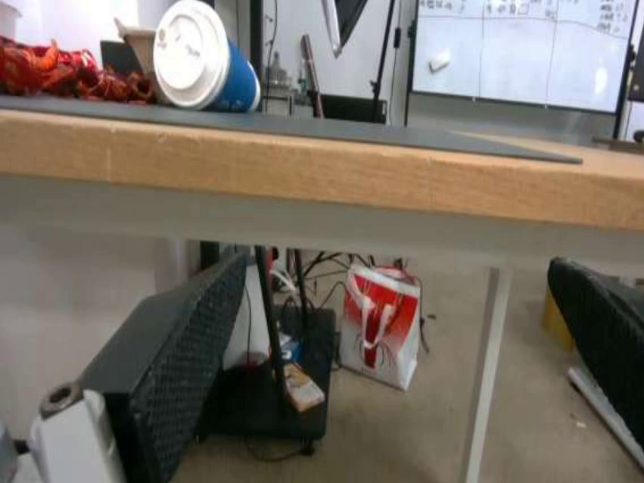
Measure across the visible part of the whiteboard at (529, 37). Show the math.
Actual size: about 144.0 cm
Edges: (416, 31), (627, 44)
Size in pixels = sqrt((627 - 416)^2 + (44 - 31)^2) = 211 px
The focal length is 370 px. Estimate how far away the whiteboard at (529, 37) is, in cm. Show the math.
Distance = focal length * actual size / size in pixels = 370 * 144.0 / 211 = 252.5 cm
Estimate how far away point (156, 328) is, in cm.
7.5
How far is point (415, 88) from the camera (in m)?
2.524
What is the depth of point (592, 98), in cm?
254.5
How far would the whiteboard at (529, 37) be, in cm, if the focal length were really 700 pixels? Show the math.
Distance = focal length * actual size / size in pixels = 700 * 144.0 / 211 = 477.7 cm
